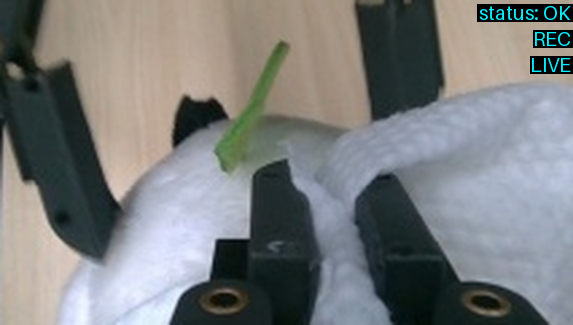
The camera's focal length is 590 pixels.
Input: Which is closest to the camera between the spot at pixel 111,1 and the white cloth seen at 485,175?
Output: The white cloth seen at 485,175
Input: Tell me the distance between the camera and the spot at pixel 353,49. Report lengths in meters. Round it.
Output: Approx. 0.37 metres
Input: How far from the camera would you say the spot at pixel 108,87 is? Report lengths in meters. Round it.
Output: Approx. 0.35 metres
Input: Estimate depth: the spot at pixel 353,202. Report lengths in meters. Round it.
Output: Approx. 0.10 metres
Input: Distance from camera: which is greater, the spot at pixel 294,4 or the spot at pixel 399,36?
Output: The spot at pixel 294,4
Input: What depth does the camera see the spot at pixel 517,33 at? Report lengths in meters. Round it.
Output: Approx. 0.38 metres
